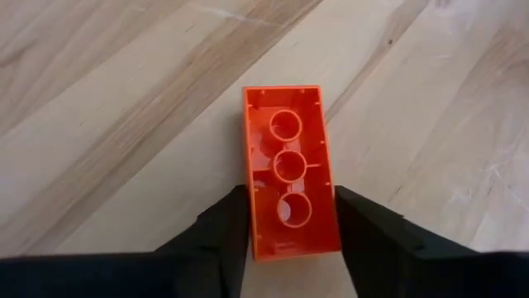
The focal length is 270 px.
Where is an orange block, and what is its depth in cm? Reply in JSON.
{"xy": [294, 223], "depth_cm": 9.8}
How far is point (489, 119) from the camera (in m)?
0.157
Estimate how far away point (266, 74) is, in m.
0.133
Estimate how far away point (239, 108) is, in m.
0.126
